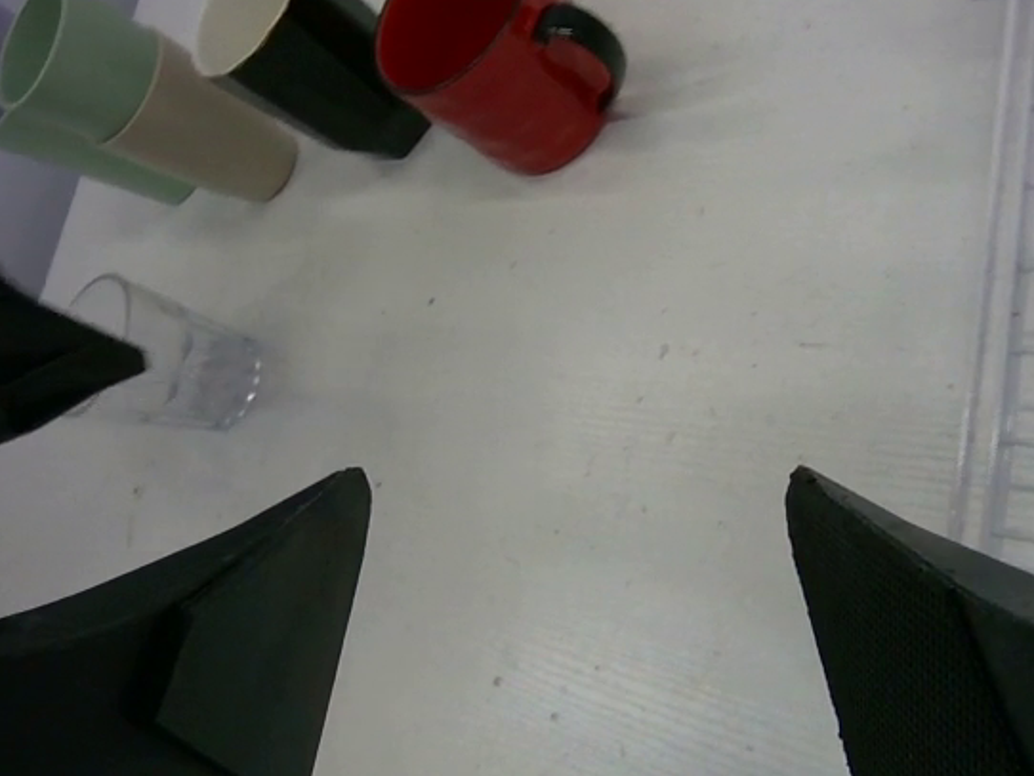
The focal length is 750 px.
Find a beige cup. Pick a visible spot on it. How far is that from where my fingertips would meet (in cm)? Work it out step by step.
Where the fingertips would meet: at (572, 470), depth ≈ 14.9 cm
Beige cup: at (193, 130), depth ≈ 44.3 cm
Ahead = object depth - fingertip depth = 44.3 - 14.9 = 29.4 cm
Right of the fingertips ≈ -22.9 cm
Down from the fingertips ≈ -16.6 cm
Total distance = sqrt(ahead^2 + right^2 + down^2) = sqrt(29.4^2 + (-22.9)^2 + (-16.6)^2) = 40.8 cm
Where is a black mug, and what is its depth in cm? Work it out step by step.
Pixel: (287, 33)
Edge pixels: (273, 115), (363, 2)
Size in the image = sqrt((363 - 273)^2 + (115 - 2)^2) = 144 px
Physical size ≈ 7.4 cm
Depth = focal length * physical size / size in the image = 750 * 7.4 / 144 = 38.5 cm
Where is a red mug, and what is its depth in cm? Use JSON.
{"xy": [481, 73], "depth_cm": 31.0}
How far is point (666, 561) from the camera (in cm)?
29.8
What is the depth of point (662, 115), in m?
0.356
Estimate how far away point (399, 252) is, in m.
0.429
